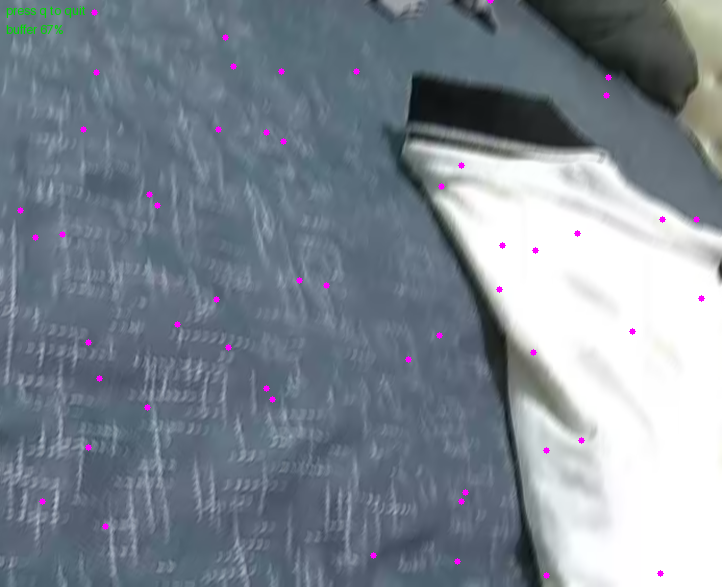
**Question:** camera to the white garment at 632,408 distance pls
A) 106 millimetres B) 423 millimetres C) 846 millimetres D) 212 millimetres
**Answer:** D) 212 millimetres

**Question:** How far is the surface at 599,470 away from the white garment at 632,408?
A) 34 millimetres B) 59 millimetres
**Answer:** A) 34 millimetres

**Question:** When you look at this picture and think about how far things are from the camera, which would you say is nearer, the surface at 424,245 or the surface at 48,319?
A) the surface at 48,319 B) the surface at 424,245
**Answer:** A) the surface at 48,319

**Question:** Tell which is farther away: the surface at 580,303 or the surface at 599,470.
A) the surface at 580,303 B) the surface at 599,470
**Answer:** A) the surface at 580,303

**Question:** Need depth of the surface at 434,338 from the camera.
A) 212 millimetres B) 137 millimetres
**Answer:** A) 212 millimetres

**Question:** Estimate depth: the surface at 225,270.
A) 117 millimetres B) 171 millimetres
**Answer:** B) 171 millimetres

